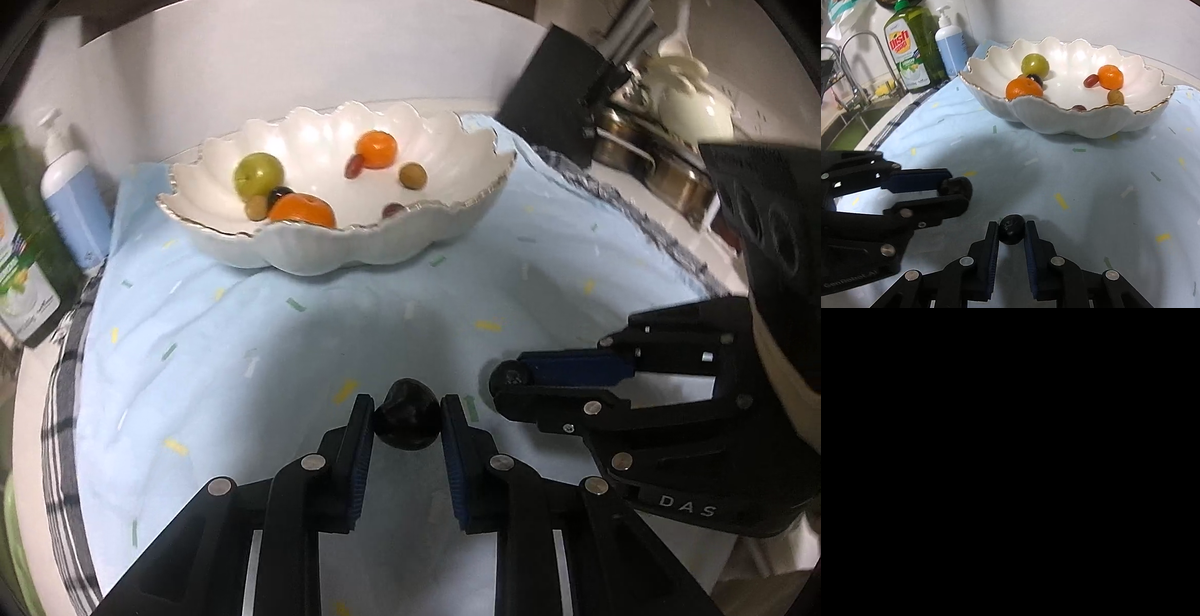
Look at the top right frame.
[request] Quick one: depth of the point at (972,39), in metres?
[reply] I'd estimate 0.370m.
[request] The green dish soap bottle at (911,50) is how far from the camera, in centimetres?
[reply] 30.4cm, roughly.
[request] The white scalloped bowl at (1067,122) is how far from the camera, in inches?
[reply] Looks like 5.6in.
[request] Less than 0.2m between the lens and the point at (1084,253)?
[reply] yes
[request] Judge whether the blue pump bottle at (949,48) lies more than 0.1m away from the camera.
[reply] yes
